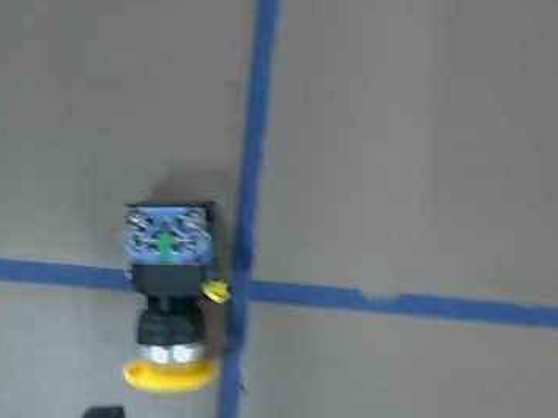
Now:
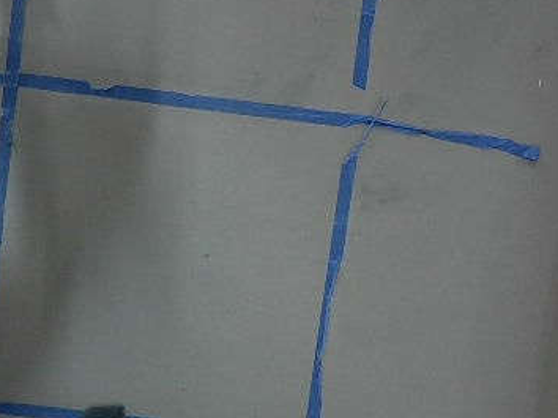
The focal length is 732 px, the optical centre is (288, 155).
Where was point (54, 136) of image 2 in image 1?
[307, 378]
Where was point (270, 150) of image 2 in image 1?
out of view
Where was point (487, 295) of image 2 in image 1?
out of view
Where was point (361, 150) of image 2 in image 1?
out of view
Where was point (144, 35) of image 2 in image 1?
[447, 215]
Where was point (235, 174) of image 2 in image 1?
out of view
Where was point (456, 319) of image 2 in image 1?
out of view
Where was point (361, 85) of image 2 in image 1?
out of view
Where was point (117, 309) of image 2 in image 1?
out of view
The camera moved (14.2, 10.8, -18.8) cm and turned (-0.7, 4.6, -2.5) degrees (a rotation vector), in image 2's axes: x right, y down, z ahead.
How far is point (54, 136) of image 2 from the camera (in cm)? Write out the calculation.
In image 1: (307, 378)
Lens distortion: small
Corrected for the turn = (307, 378) rotated by (0.7, -4.6, 2.5) degrees = (239, 368)
Parallax in y = 368 - 136 = 232 px
Pixels from centre = 368 - 155 = 213 px
Depth = (focal length · move down - pixels from centre · move ahead) / parallax = (732 · 10.8 - 213 · (-18.8)) / 232 = (7905.6 - (-4004.4)) / 232 = 11910 / 232 = 51.3 cm
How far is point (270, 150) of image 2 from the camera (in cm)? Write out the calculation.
In image 1: out of view, so can't triangulate
Depth ≈ 51.7 cm
